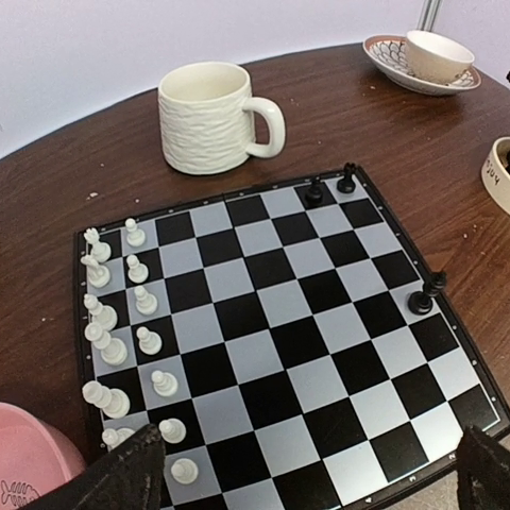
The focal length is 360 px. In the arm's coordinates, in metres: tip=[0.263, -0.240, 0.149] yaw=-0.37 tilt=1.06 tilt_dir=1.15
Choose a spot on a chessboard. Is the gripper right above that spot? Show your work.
Chessboard: pixel (323, 395)
Spot straight below the gripper: (292, 473)
Gap right in the image ≈ 0.019 m
Gap up in the image ≈ 0.050 m
Image right, in the arm's axes = (cos(yaw), sin(yaw)) = (cos(-0.37), sin(-0.37)) = (0.932, -0.362)
Image up, in the arm's axes = (-sin(yaw), cos(yaw)) = (0.362, 0.932)
Move = gap right × image right + gap up × image up = 0.019 × (0.932, -0.362) + 0.050 × (0.362, 0.932) = (0.036, 0.040) m
Goal = tip + move = (0.263, -0.240) + (0.036, 0.040) = (0.299, -0.200) m
Length of the move = √(0.036² + 0.040²) = 0.054 m
Lined up (within 0.02 m)? 0.054 ≥ 0.02, so no
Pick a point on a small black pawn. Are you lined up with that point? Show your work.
Small black pawn: pixel (420, 303)
Spot straight below the gripper: (292, 473)
Gap right in the image ≈ 0.091 m
Gap up in the image ≈ 0.117 m
Image right, in the arm's axes = (cos(yaw), sin(yaw)) = (cos(-0.37), sin(-0.37)) = (0.932, -0.362)
Image up, in the arm's axes = (-sin(yaw), cos(yaw)) = (0.362, 0.932)
Move = gap right × image right + gap up × image up = 0.091 × (0.932, -0.362) + 0.117 × (0.362, 0.932) = (0.127, 0.076) m
Goal = tip + move = (0.263, -0.240) + (0.127, 0.076) = (0.390, -0.164) m
Length of the move = √(0.127² + 0.076²) = 0.148 m
Lined up (within 0.02 m)? 0.148 ≥ 0.02, so no
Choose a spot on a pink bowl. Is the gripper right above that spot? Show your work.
Pink bowl: pixel (20, 452)
Spot straight below the gripper: (292, 473)
Gap right in the image ≈ -0.193 m
Gap up in the image ≈ -0.018 m, after correcting for the viewing angle (in raw pixels, the point is above the landing spot)
Image right, in the arm's axes = (cos(yaw), sin(yaw)) = (cos(-0.37), sin(-0.37)) = (0.932, -0.362)
Image up, in the arm's axes = (-sin(yaw), cos(yaw)) = (0.362, 0.932)
Move = gap right × image right + gap up × image up = -0.193 × (0.932, -0.362) + (-0.018) × (0.362, 0.932) = (-0.186, 0.053) m
Goal = tip + move = (0.263, -0.240) + (-0.186, 0.053) = (0.077, -0.187) m
Length of the move = √((-0.186)² + 0.053²) = 0.193 m
Lined up (within 0.02 m)? 0.193 ≥ 0.02, so no
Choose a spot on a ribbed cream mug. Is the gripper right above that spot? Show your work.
Ribbed cream mug: pixel (207, 105)
Spot straight below the gripper: (292, 473)
Gap right in the image ≈ -0.086 m
Gap up in the image ≈ 0.266 m
Image right, in the arm's axes = (cos(yaw), sin(yaw)) = (cos(-0.37), sin(-0.37)) = (0.932, -0.362)
Image up, in the arm's axes = (-sin(yaw), cos(yaw)) = (0.362, 0.932)
Move = gap right × image right + gap up × image up = -0.086 × (0.932, -0.362) + 0.266 × (0.362, 0.932) = (0.016, 0.279) m
Goal = tip + move = (0.263, -0.240) + (0.016, 0.279) = (0.279, 0.039) m
Length of the move = √(0.016² + 0.279²) = 0.279 m
Lined up (within 0.02 m)? 0.279 ≥ 0.02, so no
